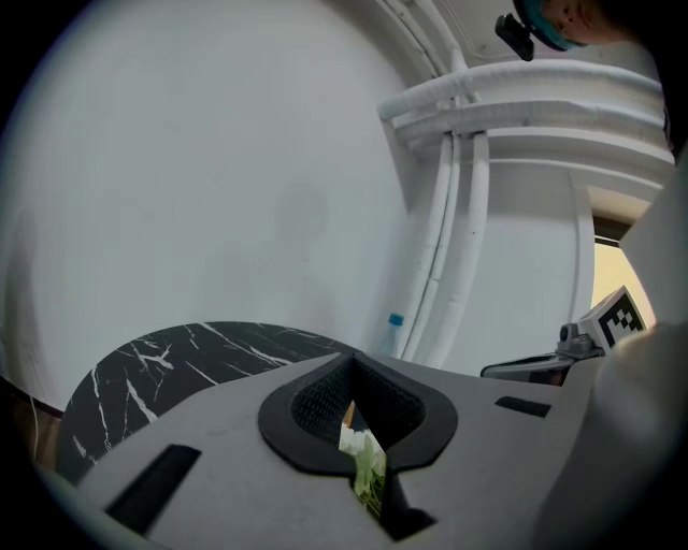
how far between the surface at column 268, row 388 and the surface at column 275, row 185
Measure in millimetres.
631 millimetres
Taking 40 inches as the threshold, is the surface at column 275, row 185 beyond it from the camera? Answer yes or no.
no
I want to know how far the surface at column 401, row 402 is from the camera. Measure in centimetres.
6.2 centimetres
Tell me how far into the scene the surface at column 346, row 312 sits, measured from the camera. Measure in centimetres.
85.7 centimetres
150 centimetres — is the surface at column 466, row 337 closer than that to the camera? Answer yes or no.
yes
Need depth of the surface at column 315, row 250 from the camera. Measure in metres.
0.675 metres
